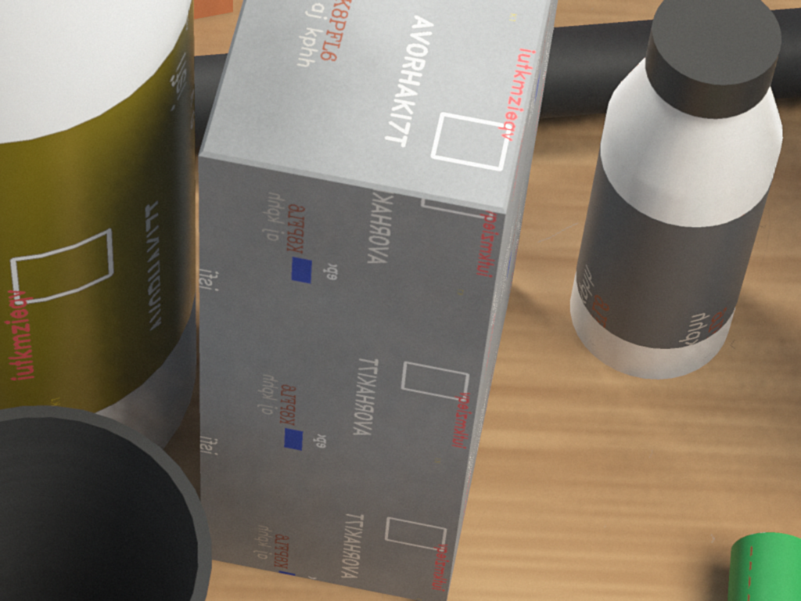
From this vantage point, how far off is the surface at 526,286?
749 mm.
In this image, which is closer: the surface at 416,30 or the surface at 800,69?
Going with the surface at 416,30.
Where along the depth axis is the surface at 19,299, counting from the camera?
623 mm or so.
Tell me the distance between the camera and the bottle seen at 680,189.
I'd say 666 mm.
Of the surface at 756,172 and the surface at 353,64, which one is farther from the camera?
Probably the surface at 756,172.
How far do you reckon the surface at 526,286 is from the bottle seen at 680,189?
Somewhere around 92 mm.
what is distance of the surface at 178,509 to the camera
Estimated at 627 mm.
The surface at 19,299 to the surface at 353,64, how far?
103 mm or so.
